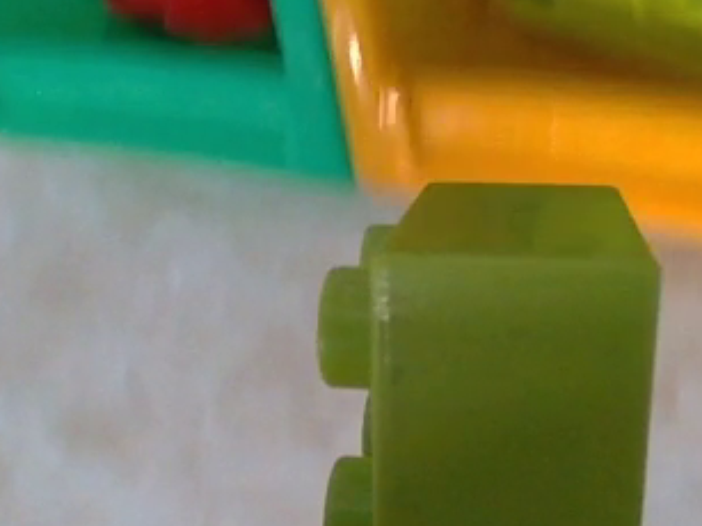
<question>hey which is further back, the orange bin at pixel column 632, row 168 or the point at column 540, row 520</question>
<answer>orange bin at pixel column 632, row 168</answer>
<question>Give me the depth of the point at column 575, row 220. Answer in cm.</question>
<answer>6.9</answer>
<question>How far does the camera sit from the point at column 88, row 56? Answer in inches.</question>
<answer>8.9</answer>
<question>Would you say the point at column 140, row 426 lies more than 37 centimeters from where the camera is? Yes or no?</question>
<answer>No</answer>
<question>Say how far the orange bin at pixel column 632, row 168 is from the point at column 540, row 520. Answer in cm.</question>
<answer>12.6</answer>
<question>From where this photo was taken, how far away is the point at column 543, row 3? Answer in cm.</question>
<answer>19.6</answer>
